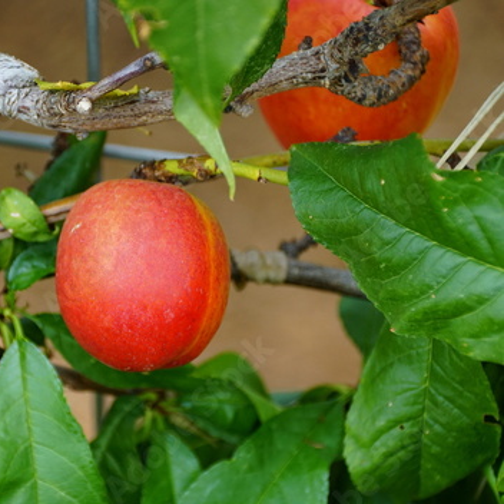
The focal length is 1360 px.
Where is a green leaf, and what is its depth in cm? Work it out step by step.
Pixel: (103, 370)
Edge pixels: (32, 318), (191, 388)
Apparent size = √((191 - 32)² + (388 - 318)²) = 174 px
Actual size ≈ 6.2 cm
Depth = focal length × actual size / apparent size = 1360 × 6.2 / 174 = 48.5 cm
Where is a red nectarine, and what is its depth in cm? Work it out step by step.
Pixel: (142, 274)
Edge pixels: (125, 181), (158, 368)
Apparent size = √((158 - 125)² + (368 - 181)²) = 190 px
Actual size ≈ 6.0 cm
Depth = focal length × actual size / apparent size = 1360 × 6.0 / 190 = 42.9 cm
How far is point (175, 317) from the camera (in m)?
0.42
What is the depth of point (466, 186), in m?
0.38
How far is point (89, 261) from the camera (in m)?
0.42
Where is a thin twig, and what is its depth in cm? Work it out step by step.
Pixel: (288, 272)
Edge pixels: (231, 262), (358, 287)
Apparent size = √((358 - 231)² + (287 - 262)²) = 129 px
Actual size ≈ 5.4 cm
Depth = focal length × actual size / apparent size = 1360 × 5.4 / 129 = 56.9 cm
